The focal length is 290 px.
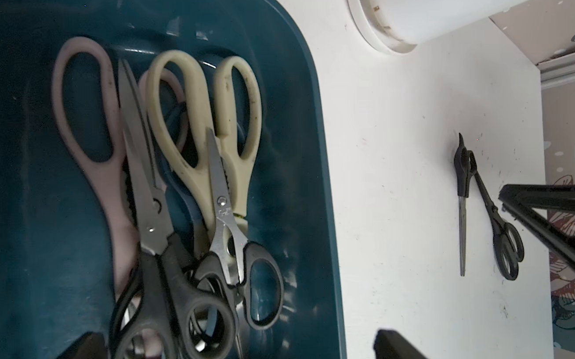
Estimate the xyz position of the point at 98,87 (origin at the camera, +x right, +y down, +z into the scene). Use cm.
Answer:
(-10.9, -4.9, 15.4)

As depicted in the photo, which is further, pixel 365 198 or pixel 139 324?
pixel 365 198

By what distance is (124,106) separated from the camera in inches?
6.04

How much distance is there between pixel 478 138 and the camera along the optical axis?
1.560 ft

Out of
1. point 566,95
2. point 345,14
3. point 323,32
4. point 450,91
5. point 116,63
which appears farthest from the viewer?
point 566,95

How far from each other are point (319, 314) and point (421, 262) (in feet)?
0.708

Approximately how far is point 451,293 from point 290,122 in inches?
12.64

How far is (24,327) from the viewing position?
124mm

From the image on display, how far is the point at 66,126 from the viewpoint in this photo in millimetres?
136

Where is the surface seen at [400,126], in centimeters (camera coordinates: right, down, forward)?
(12.1, -5.6, 35.2)

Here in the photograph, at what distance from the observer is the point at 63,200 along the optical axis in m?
0.140

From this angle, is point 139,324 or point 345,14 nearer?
point 139,324

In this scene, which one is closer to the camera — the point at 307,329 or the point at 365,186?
the point at 307,329

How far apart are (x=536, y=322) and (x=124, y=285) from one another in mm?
644

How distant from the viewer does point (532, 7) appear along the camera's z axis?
22.11 inches

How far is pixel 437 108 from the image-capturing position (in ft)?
1.338

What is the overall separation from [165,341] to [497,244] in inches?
18.92

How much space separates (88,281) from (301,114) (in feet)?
0.491

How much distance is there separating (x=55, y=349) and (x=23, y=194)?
0.076 metres

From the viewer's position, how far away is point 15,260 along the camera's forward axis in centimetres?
12.3

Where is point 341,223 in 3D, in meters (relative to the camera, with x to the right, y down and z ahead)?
(0.046, 0.037, 0.280)

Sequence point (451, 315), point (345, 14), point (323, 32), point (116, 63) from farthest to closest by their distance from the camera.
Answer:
point (451, 315)
point (345, 14)
point (323, 32)
point (116, 63)

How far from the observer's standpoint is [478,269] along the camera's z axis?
440 millimetres
